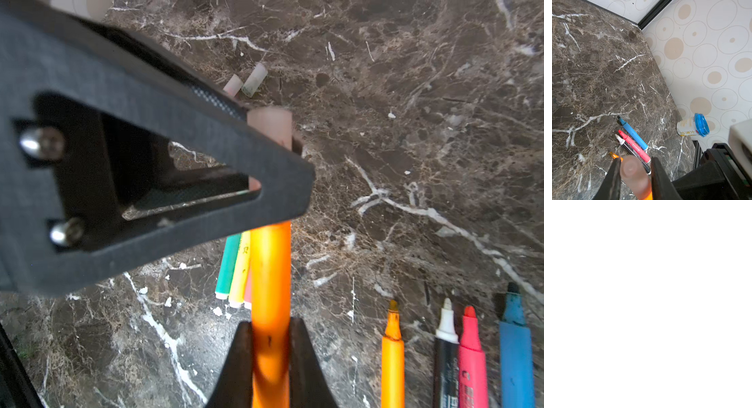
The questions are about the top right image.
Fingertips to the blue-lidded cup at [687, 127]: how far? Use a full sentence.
The separation between the fingertips and the blue-lidded cup at [687, 127] measures 446 mm.
